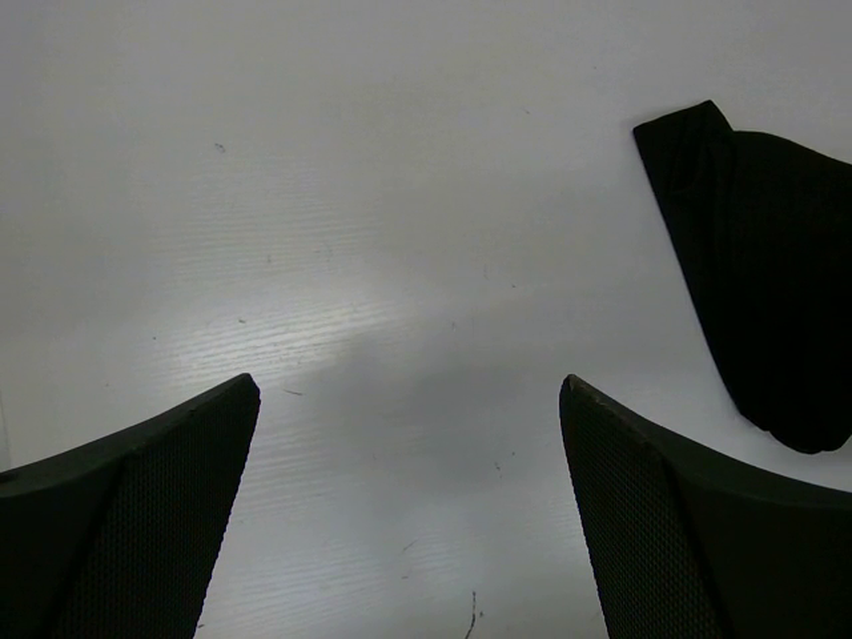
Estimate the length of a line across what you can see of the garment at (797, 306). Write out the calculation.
Real span ≈ 24.7 cm
Endpoints: (735, 131), (845, 440)
Apparent span = √((845 − 735)² + (440 − 131)²) = 328 px
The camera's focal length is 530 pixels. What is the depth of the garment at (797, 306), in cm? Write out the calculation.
Distance = focal length × real span / apparent span = 530 × 24.7 / 328 = 39.9 cm
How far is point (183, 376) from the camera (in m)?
0.336
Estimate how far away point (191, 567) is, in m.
0.107
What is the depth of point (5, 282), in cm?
32.5
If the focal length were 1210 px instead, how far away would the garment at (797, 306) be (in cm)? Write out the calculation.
Distance = focal length × real span / apparent span = 1210 × 24.7 / 328 = 91.1 cm
